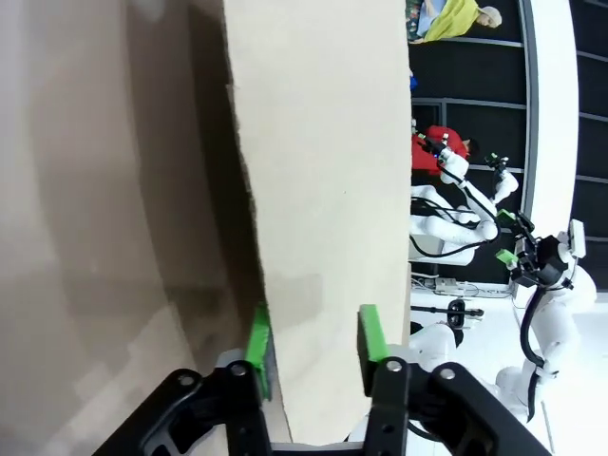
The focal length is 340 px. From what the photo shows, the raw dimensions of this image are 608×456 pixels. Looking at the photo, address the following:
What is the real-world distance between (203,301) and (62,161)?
0.361 feet

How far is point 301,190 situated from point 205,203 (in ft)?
0.241

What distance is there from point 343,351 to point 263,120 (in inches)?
5.00

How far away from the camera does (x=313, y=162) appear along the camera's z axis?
13.0 centimetres

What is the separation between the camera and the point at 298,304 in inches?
5.47

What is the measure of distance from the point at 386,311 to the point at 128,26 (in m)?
0.209

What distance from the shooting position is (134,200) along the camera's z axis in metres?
0.130

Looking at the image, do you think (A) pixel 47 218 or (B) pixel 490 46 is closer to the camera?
(A) pixel 47 218

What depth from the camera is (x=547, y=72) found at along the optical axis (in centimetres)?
309.7

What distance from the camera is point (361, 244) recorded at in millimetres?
169

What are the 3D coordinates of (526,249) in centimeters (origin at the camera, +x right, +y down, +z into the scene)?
(42.9, 3.1, 56.6)

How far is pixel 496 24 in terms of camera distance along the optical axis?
2.056 metres

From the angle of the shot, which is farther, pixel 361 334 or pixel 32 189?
pixel 361 334

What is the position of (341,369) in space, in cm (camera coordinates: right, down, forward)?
(2.1, 7.6, 18.2)

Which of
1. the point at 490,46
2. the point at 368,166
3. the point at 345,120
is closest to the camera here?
the point at 345,120

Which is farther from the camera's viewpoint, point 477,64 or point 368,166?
point 477,64

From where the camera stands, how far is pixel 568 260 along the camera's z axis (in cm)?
52.4

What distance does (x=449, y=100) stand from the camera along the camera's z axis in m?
4.005

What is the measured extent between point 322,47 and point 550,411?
399.2 cm

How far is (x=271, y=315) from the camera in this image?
127 millimetres

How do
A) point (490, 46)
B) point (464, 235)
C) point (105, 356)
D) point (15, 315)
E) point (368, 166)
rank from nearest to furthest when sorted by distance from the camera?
point (15, 315) → point (105, 356) → point (368, 166) → point (464, 235) → point (490, 46)

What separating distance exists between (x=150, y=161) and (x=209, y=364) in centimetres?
12.0

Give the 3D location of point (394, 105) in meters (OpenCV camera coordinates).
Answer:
(0.048, -0.067, 0.169)
